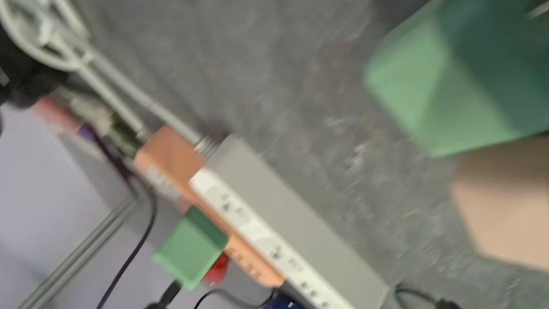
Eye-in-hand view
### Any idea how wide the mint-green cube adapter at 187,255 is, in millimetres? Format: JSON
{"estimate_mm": 39}

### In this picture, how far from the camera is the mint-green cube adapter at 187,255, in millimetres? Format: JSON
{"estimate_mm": 285}

